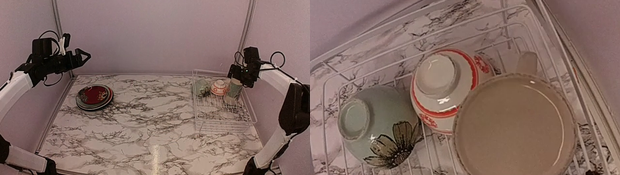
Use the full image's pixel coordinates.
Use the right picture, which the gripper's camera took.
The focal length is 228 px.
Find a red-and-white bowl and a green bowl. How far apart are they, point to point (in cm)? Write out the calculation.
Red-and-white bowl: at (441, 88), depth ~ 23.2 cm
Green bowl: at (373, 130), depth ~ 23.7 cm
Offset in the image plane ~ 9.6 cm
Depth offset = 23.7 - 23.2 = 0.5 cm
Distance = sqrt(offset in the image plane**2 + depth offset**2) = sqrt(9.6**2 + 0.5**2) = 9.6 cm
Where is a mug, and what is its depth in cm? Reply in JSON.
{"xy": [513, 132], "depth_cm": 12.6}
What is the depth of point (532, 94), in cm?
13.1
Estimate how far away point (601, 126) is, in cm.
26.8
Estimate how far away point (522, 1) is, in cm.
34.8
